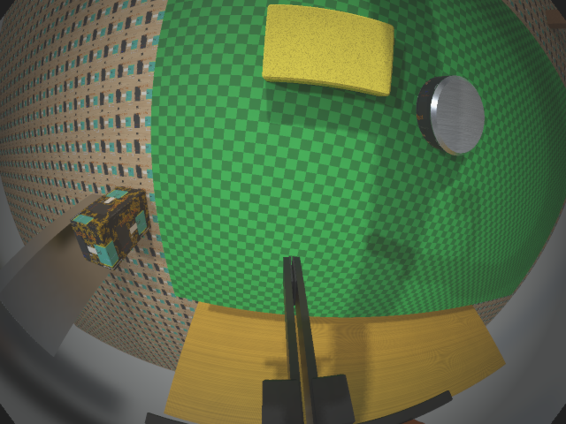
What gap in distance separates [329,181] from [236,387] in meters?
0.42

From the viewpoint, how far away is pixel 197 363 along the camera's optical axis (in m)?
0.34

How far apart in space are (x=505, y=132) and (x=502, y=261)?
1.038ft

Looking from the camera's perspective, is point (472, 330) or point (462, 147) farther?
point (472, 330)

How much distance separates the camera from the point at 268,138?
19.7cm

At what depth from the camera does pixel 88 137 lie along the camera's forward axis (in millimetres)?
1013

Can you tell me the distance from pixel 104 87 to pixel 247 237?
5.018 feet

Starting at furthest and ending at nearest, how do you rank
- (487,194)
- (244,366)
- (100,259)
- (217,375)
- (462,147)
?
(100,259), (244,366), (217,375), (487,194), (462,147)

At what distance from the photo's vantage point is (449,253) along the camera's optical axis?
0.875ft

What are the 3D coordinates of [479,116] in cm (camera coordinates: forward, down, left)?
(13.9, -10.1, -20.7)

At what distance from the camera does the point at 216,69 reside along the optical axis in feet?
0.54

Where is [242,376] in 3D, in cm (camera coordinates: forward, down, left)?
(34.0, 33.9, 8.3)

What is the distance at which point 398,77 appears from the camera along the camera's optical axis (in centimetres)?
16.1

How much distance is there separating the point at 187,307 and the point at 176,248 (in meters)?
1.93

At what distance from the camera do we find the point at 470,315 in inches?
19.85

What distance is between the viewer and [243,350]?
15.66 inches

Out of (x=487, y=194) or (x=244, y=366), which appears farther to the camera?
(x=244, y=366)
